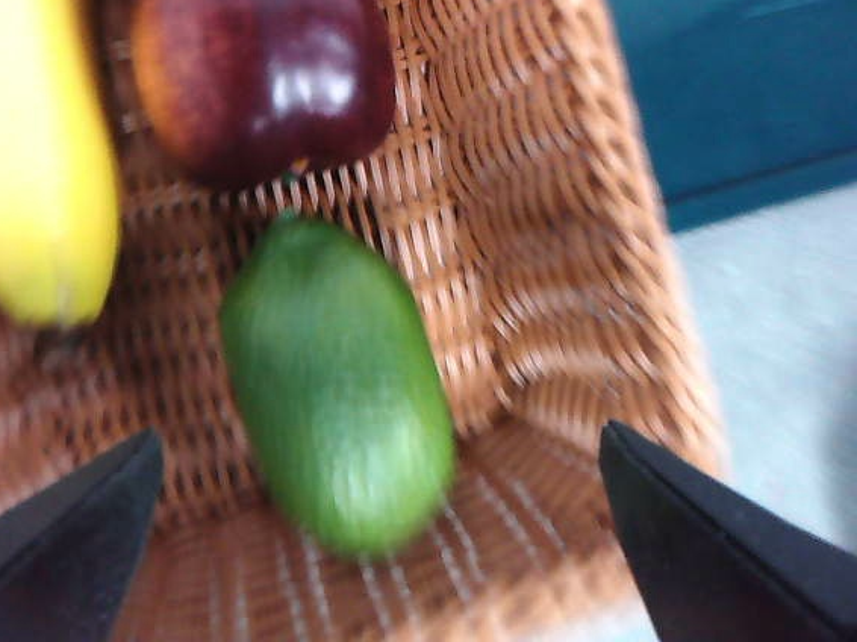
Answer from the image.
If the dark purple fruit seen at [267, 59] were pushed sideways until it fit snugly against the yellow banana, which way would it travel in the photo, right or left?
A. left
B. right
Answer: A
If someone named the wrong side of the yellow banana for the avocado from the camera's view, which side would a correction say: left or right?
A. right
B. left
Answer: A
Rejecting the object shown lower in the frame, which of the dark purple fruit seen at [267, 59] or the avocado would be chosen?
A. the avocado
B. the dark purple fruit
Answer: B
